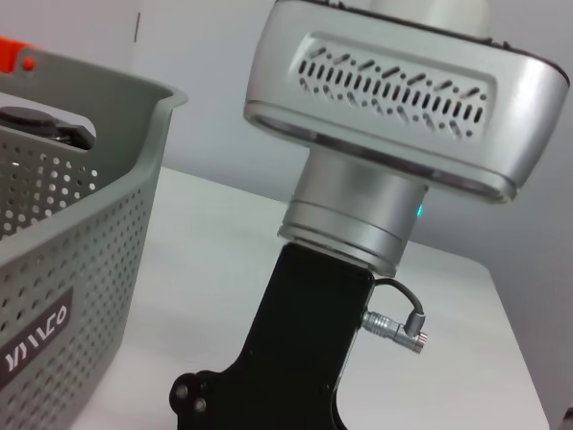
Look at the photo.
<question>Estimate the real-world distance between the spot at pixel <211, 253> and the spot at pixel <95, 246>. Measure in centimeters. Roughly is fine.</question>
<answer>36 centimeters.</answer>
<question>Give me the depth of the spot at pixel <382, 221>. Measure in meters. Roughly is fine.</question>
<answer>0.25 meters.</answer>
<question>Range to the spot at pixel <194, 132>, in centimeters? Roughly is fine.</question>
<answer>92 centimeters.</answer>
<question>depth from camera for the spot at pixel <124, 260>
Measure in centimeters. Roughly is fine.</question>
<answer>35 centimeters.</answer>
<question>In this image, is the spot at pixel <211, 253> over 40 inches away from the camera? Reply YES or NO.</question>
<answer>NO.</answer>
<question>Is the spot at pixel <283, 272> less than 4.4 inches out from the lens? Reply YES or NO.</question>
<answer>NO.</answer>
